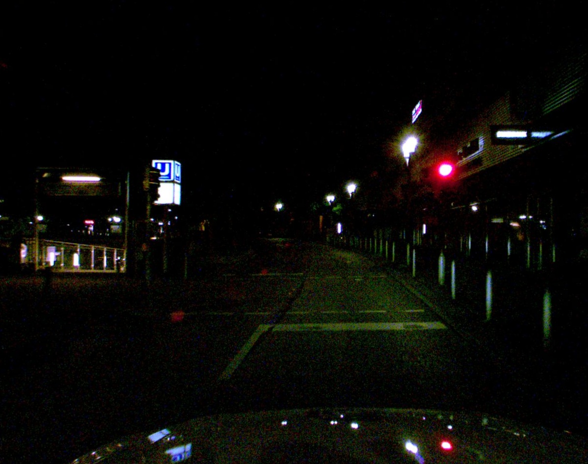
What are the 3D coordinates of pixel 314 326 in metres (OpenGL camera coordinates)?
(0.36, -1.45, -7.41)

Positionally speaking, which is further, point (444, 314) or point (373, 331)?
point (444, 314)

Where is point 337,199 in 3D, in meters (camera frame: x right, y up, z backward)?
(5.76, 3.95, -58.62)

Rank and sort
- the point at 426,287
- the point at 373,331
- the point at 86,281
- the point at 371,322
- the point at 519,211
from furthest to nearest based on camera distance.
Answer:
the point at 519,211 → the point at 86,281 → the point at 426,287 → the point at 371,322 → the point at 373,331

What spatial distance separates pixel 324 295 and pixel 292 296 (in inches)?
28.9

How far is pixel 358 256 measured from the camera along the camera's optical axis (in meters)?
24.3

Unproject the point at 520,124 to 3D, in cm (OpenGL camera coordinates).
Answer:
(540, 251, -1074)

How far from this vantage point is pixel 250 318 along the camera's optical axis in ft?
27.4

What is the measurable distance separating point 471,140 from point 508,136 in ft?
18.0

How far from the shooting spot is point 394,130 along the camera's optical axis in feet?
128

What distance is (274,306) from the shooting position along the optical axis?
9394 millimetres

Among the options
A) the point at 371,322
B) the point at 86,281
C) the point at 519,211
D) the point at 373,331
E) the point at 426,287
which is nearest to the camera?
the point at 373,331

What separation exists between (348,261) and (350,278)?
719 centimetres

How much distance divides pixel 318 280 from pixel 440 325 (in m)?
7.02

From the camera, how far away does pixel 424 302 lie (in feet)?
30.5

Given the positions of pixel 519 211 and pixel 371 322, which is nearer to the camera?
pixel 371 322

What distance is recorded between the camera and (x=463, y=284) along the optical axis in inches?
451

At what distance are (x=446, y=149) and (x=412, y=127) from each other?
9326 millimetres

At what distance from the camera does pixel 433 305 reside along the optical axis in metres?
8.71

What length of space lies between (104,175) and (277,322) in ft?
36.4

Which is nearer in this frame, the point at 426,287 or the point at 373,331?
the point at 373,331

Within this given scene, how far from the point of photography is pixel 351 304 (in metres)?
9.27

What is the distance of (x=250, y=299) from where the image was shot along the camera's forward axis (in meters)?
10.4
